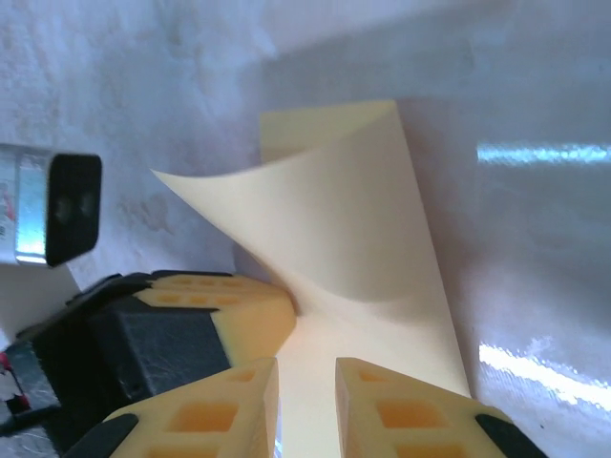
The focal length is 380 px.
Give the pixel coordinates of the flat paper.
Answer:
(345,239)

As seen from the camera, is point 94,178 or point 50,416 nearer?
point 50,416

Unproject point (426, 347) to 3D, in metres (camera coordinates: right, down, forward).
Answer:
(0.040, 0.038, 0.123)

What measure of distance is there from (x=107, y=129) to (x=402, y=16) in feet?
0.761

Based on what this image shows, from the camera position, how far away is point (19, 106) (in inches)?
16.36

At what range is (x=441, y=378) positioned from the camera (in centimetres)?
12.3

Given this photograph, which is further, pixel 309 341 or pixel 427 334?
pixel 309 341

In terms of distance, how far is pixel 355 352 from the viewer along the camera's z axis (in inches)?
5.87

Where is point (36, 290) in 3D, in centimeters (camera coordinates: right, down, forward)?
(-10.5, 2.2, 14.4)

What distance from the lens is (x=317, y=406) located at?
0.570 ft

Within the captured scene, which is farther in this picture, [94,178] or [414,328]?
[94,178]

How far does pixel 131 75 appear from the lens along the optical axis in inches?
8.83

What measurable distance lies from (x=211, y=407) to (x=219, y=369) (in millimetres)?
63

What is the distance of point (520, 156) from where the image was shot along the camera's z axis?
0.095m

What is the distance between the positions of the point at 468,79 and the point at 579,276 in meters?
0.058

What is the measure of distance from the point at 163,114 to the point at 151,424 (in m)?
0.186

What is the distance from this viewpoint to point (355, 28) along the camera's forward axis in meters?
0.118

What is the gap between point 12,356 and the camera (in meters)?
0.118
